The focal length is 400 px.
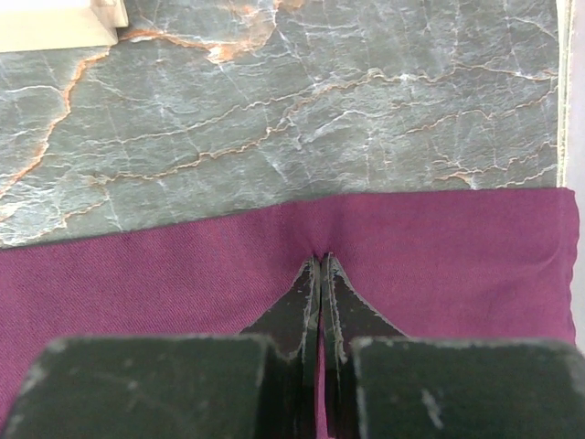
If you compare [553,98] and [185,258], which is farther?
[553,98]

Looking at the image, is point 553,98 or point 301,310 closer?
point 301,310

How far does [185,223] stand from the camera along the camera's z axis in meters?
0.147

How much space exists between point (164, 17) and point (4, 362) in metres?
0.127

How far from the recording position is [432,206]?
6.39 inches

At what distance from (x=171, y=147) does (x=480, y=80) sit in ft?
0.423

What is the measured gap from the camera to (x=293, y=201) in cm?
15.2

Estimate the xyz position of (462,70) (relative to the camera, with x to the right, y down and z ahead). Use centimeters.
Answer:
(7.1, -6.3, 16.0)

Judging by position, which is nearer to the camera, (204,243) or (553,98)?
(204,243)

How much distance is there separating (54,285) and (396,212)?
127 mm

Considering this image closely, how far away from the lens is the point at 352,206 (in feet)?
0.512

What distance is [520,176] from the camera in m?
0.171

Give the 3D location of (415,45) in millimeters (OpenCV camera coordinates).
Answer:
(50, -70, 156)

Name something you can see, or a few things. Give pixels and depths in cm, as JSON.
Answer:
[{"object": "cloth wrap", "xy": [452, 248], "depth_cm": 16.2}]

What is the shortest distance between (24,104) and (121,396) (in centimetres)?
13.5

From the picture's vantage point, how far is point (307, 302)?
97 millimetres

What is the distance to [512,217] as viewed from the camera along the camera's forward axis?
167 mm

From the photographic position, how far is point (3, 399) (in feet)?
0.459
